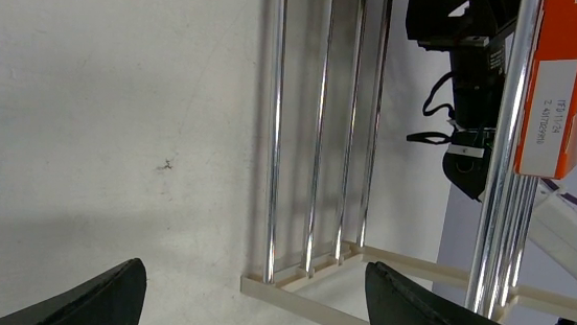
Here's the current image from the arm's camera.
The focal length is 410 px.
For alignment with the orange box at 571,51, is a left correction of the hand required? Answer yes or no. No.
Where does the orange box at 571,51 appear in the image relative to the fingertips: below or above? Above.
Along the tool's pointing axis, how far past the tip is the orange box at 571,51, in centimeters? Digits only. 12.1
